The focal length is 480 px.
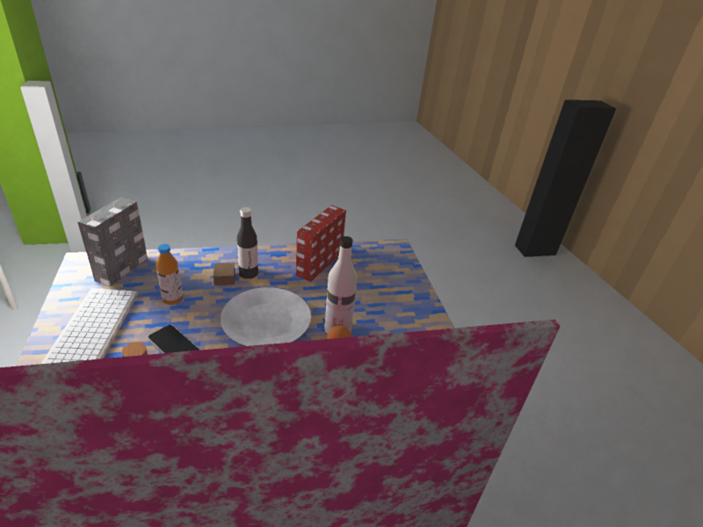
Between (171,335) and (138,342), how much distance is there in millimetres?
93

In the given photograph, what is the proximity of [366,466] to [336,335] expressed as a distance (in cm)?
32.4

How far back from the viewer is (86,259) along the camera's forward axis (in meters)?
1.515

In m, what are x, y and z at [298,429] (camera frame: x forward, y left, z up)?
(0.975, 0.107, -0.336)

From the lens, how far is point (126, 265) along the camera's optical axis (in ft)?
4.797

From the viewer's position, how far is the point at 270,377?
2.837 ft

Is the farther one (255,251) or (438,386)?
(255,251)

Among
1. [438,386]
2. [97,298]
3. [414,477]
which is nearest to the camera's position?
[438,386]

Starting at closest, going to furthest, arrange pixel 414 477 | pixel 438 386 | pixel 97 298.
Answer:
pixel 438 386
pixel 414 477
pixel 97 298

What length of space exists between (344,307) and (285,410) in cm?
39.5

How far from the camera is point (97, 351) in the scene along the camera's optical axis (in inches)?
47.10

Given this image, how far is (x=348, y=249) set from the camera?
3.897ft

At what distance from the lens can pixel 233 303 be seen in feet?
4.537

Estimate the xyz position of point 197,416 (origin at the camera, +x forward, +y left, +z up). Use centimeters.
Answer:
(88.8, 28.4, -28.2)

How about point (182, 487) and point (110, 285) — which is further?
point (110, 285)

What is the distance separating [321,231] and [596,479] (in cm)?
150.5

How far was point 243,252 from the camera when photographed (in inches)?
57.02

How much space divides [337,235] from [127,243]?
0.635 m

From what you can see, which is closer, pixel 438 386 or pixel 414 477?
pixel 438 386

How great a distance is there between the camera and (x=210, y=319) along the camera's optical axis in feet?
4.422

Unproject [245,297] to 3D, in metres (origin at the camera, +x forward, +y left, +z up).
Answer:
(1.412, 0.310, -0.099)

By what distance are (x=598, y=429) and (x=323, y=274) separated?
4.837 feet

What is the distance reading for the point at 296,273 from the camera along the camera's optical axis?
5.030ft
